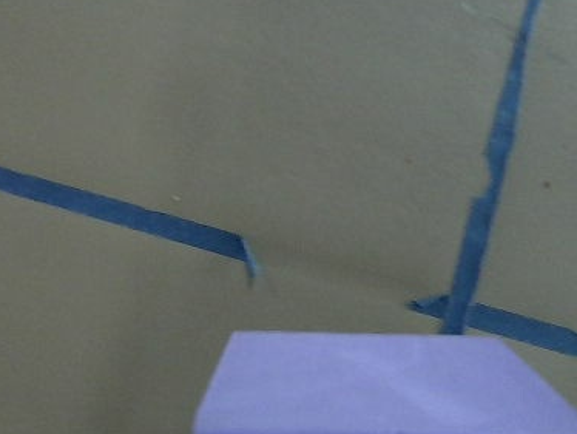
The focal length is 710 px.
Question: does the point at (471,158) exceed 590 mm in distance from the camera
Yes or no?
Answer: No

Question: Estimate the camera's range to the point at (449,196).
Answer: 284 mm

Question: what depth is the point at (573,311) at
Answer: 277 mm

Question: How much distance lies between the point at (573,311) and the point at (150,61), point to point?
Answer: 200 mm

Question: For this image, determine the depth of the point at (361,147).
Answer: 289 mm

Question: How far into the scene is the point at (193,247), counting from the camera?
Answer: 298 mm

